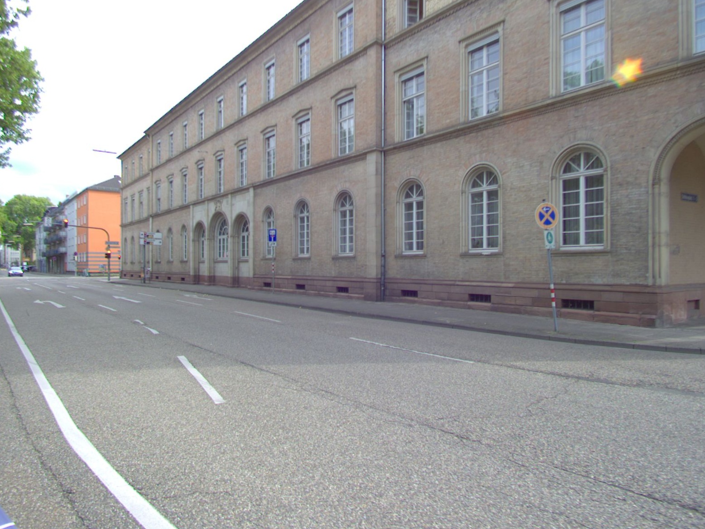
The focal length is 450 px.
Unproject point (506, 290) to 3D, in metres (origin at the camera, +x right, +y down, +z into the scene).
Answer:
(4.65, 0.75, 13.99)

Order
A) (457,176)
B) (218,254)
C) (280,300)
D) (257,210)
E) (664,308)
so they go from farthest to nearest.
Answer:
1. (218,254)
2. (257,210)
3. (280,300)
4. (457,176)
5. (664,308)

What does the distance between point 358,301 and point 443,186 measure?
5.60 metres

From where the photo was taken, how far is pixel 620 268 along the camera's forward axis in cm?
1175

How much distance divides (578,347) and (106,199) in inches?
2727

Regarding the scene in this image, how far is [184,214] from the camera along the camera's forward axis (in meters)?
34.1

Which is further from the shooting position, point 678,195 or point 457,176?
point 457,176

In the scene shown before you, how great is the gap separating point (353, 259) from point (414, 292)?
10.1ft

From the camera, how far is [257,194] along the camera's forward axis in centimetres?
2540

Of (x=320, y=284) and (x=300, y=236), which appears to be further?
(x=300, y=236)

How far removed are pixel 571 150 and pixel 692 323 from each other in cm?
511

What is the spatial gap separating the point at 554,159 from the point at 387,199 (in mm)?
6554

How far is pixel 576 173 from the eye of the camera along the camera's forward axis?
12741mm

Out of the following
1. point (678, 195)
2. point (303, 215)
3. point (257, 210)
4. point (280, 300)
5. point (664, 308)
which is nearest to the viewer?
point (664, 308)

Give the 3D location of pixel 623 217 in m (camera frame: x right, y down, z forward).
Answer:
(6.76, -1.14, 11.73)

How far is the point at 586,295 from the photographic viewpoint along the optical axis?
12.3 metres

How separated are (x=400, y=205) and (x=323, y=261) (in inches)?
192

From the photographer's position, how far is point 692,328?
35.2 feet

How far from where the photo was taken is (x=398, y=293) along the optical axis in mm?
17348

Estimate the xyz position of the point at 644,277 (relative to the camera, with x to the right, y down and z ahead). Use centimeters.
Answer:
(704, 31, 1138)

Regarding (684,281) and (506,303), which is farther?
(506,303)

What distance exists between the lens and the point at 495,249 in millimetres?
14599

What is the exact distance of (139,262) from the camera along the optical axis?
44.9 metres
